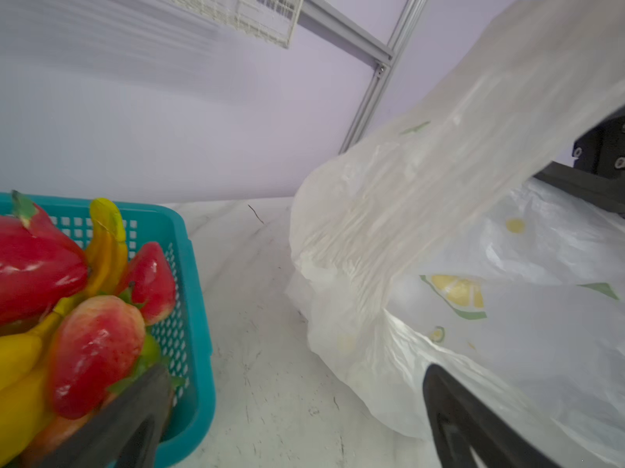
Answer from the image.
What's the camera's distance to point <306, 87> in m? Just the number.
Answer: 0.582
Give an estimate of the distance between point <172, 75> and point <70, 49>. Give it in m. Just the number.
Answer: 0.124
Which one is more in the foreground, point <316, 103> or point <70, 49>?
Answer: point <70, 49>
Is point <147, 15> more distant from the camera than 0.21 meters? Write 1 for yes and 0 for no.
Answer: 1
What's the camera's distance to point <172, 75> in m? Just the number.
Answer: 0.404
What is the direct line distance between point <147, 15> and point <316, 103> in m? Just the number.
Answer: 0.366
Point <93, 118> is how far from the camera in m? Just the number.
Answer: 0.370
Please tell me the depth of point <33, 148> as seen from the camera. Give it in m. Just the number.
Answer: 0.344
